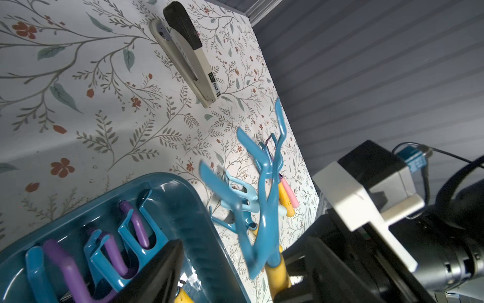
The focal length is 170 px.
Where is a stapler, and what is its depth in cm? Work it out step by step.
Location: (188, 57)
Opposite edges: (174, 65), (202, 45)
Apparent size = sqrt((202 - 174)^2 + (65 - 45)^2) = 34 px
Actual size: about 5.8 cm
Distance from the camera = focal length * actual size / apparent size = 170 * 5.8 / 34 = 29.0 cm
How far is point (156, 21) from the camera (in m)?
0.276
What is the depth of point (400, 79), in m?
0.489
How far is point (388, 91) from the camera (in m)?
0.511
